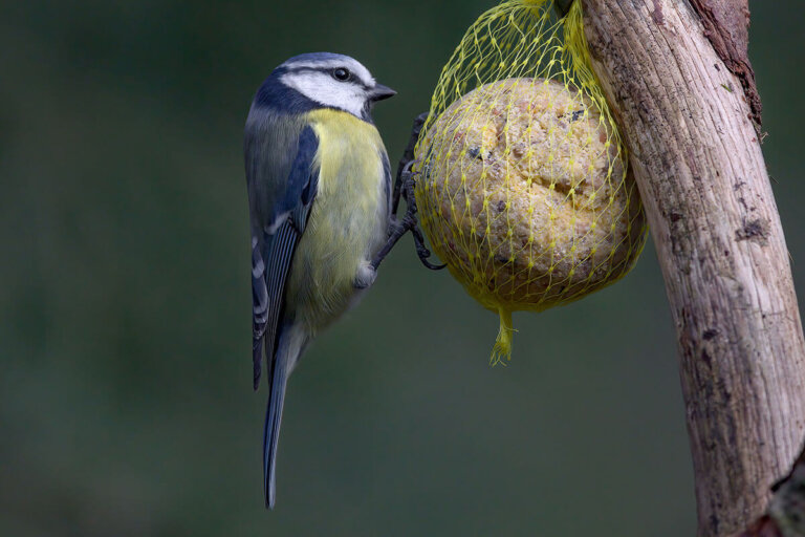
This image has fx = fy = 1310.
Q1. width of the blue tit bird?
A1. 1.3 in.

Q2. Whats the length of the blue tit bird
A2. 4.3 in.

